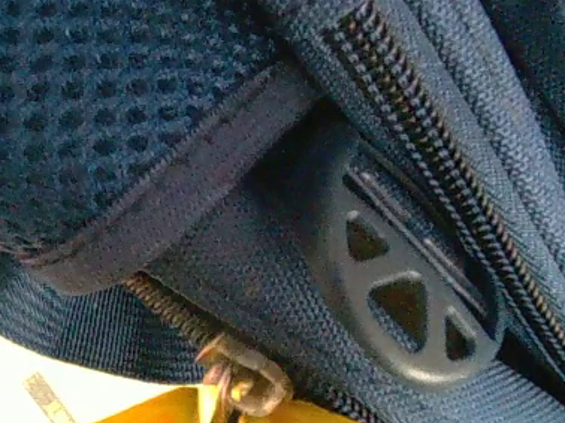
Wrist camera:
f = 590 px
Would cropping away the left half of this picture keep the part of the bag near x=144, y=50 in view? No
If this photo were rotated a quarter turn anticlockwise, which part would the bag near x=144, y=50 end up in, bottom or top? Bottom
